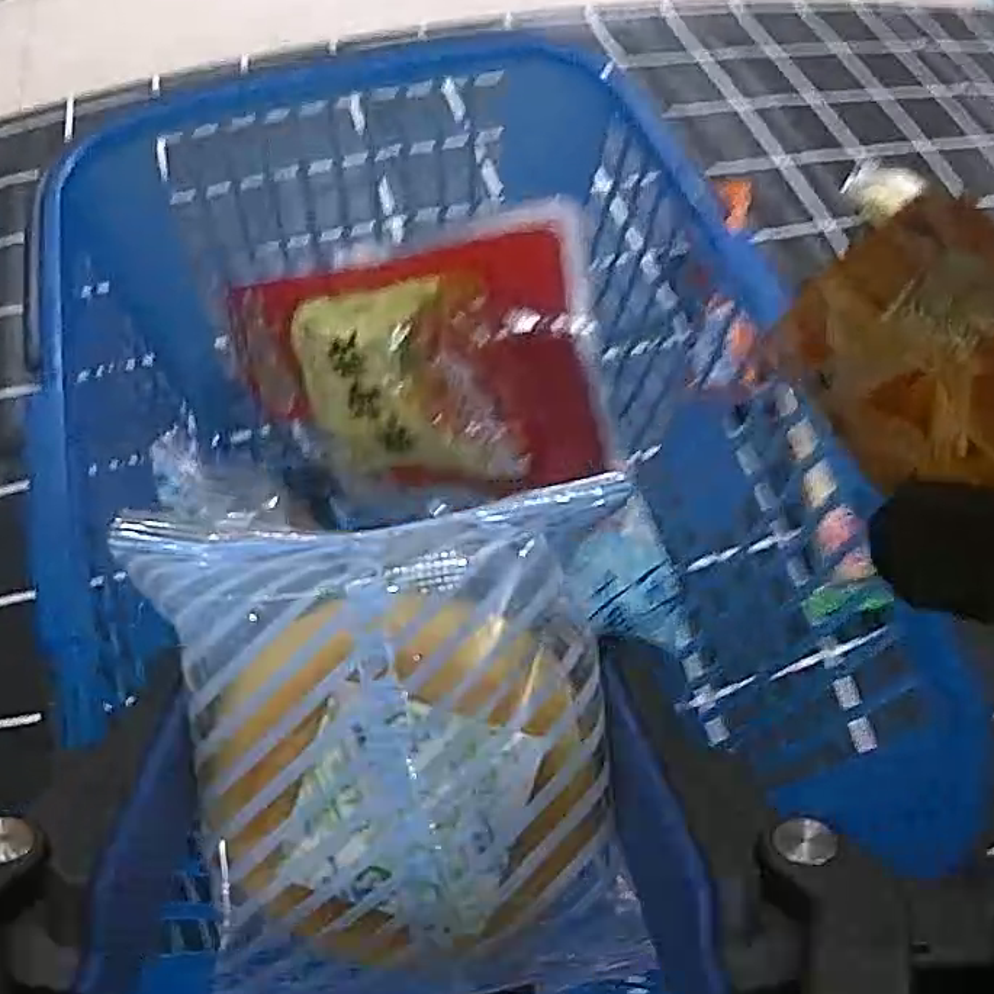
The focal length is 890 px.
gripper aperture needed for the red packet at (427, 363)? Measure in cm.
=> 6.4
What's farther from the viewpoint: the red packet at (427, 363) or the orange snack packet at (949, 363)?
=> red packet
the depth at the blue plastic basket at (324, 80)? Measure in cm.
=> 24.3
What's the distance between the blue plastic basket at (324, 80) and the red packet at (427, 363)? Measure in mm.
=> 89
